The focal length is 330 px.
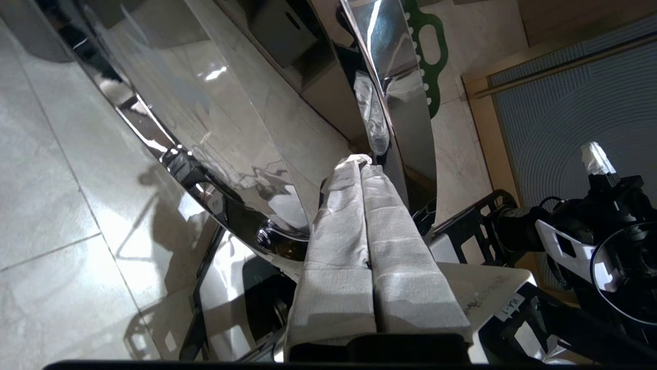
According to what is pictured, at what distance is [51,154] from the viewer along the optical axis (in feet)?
2.439

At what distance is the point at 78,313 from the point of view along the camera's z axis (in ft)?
2.436

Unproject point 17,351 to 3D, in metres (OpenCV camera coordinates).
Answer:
(-0.648, 0.341, 0.691)

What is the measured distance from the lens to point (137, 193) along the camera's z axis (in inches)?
32.17

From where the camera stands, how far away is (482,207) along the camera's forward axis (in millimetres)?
625

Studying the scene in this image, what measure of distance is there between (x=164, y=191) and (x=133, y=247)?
0.153 meters

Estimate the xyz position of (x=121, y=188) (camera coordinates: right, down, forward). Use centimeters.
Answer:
(-49.9, 0.1, 80.2)

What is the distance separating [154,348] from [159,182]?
15.98 inches

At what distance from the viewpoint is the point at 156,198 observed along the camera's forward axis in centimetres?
83.6

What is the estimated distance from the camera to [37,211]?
724 mm

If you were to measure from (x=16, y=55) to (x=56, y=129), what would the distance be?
0.559 ft

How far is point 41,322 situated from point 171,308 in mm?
255

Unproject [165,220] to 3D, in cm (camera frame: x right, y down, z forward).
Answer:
(-41.2, 8.2, 84.1)

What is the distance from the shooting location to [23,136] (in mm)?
723

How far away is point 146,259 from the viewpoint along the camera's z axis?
32.04 inches

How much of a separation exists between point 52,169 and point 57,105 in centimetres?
14.8

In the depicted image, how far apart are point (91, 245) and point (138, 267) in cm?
11.4

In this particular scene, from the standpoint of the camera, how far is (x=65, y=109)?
763 mm
